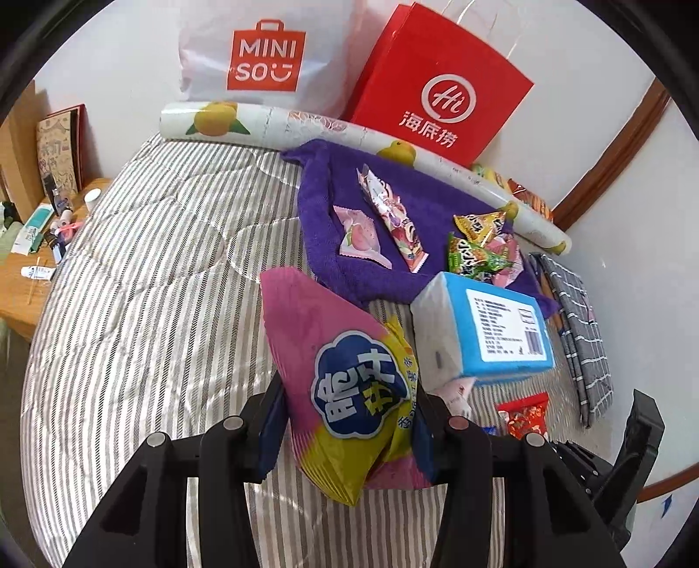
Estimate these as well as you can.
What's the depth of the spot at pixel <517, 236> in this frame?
roughly 0.483 m
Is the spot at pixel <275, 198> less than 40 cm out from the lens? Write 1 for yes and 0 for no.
1
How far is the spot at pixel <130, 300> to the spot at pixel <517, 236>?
roughly 0.647 m
